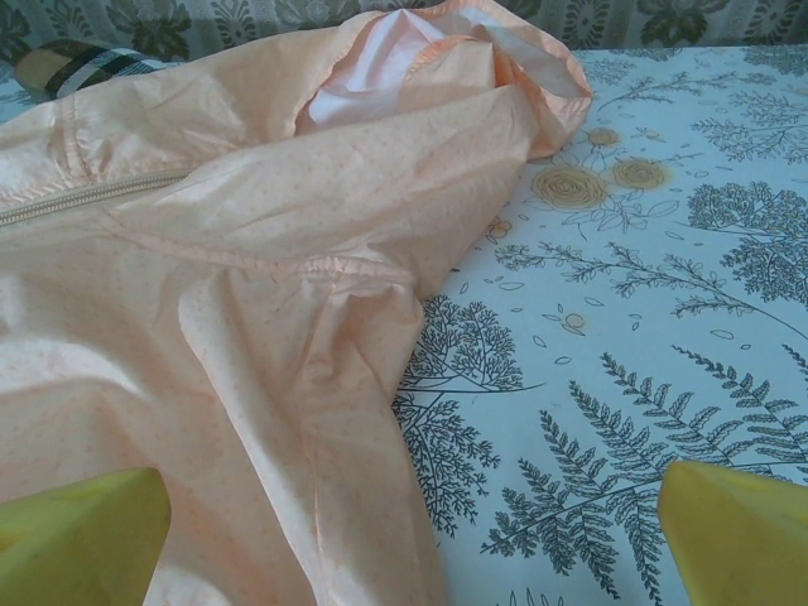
Q1. How far do the fingertips need to slide left or right to match up with the cream zipper track at 57,202?
A: left: 15.6 cm
B: right: 15.6 cm
A1. A: left: 15.6 cm

Q2. camera view, up or down, to get the fingers pointed at the cream zipper track at 57,202
A: up
B: down
A2. A: up

Q3. What is the depth gap between the gripper fingertips and the cream zipper track at 57,202, along the approach direction only?
A: 23.4 cm
B: 14.7 cm
C: 9.2 cm
A3. B: 14.7 cm

